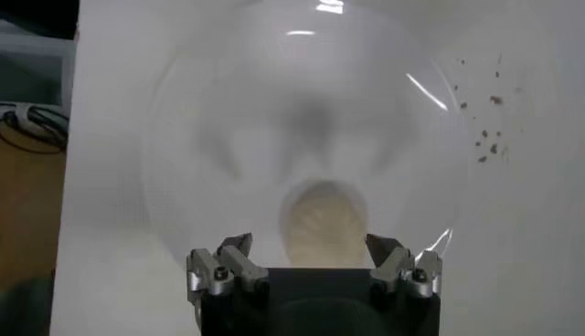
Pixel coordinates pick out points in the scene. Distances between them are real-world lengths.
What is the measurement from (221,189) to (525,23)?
39.4 cm

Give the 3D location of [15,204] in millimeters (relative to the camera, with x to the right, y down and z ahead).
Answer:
(-885, 110, 939)

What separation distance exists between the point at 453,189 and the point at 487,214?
5.2 cm

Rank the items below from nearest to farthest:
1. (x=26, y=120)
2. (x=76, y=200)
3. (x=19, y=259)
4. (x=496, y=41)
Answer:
(x=76, y=200), (x=496, y=41), (x=26, y=120), (x=19, y=259)

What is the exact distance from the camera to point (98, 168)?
285 mm

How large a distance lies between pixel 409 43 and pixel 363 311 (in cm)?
28.7

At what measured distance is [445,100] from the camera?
322 mm

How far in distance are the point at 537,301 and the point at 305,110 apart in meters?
0.340

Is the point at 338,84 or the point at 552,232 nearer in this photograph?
the point at 338,84

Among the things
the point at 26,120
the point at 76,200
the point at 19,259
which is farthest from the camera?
the point at 19,259

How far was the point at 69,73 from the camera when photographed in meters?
0.735

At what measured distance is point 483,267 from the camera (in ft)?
1.084

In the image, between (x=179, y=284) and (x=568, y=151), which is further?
(x=568, y=151)

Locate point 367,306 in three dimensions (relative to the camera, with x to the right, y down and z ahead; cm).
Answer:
(3.3, 6.3, 13.7)

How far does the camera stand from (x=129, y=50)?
292 millimetres

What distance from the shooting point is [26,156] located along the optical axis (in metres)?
0.939

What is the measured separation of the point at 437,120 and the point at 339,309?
0.256 metres

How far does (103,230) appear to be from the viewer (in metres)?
0.283

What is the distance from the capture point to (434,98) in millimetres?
318

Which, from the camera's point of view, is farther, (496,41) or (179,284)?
(496,41)

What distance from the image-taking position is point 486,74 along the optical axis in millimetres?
338

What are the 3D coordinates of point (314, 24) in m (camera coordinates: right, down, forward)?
(0.019, -0.144, 0.297)

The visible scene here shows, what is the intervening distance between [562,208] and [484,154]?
0.380ft
